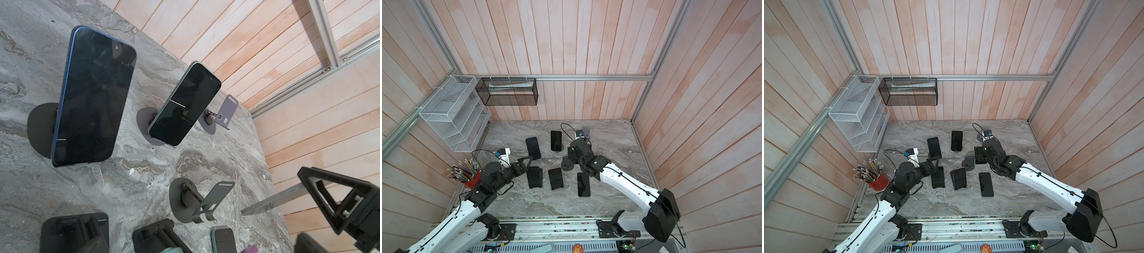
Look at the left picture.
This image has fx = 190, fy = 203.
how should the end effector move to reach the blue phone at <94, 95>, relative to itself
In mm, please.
left by 117, up by 28, forward by 145
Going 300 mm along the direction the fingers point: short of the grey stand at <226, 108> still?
yes
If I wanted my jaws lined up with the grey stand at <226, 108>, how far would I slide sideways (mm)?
right by 68
